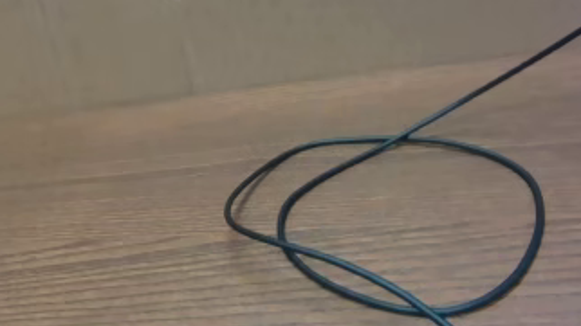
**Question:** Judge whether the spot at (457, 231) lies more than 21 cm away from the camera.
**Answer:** yes

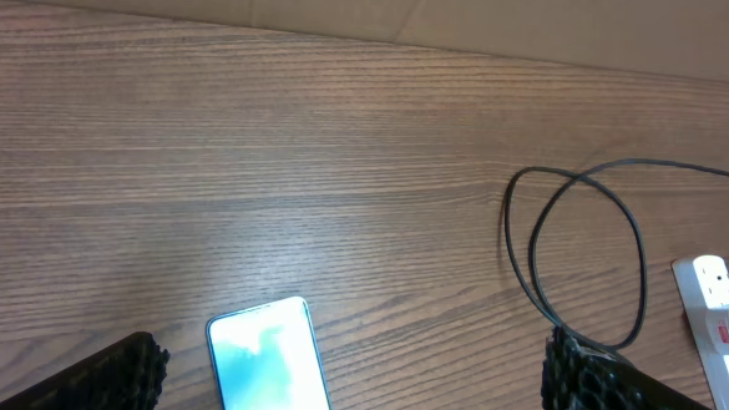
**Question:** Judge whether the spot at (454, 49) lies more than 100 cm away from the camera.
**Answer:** no

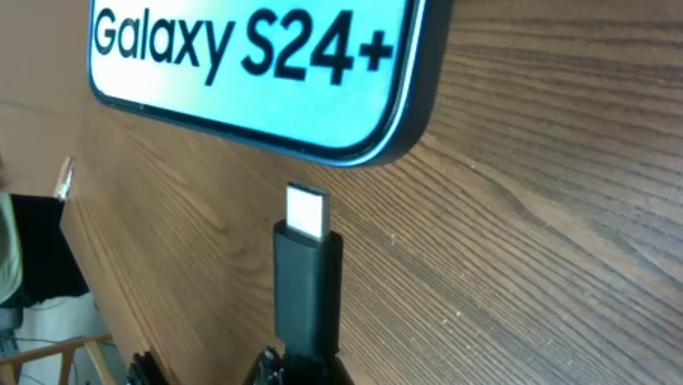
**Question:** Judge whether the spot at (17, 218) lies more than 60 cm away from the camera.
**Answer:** yes

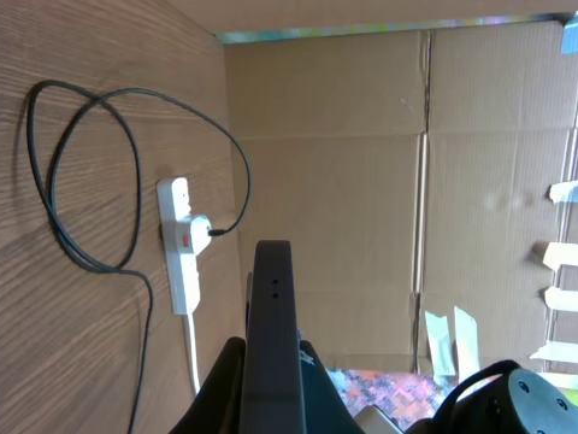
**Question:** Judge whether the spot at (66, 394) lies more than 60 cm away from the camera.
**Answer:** no

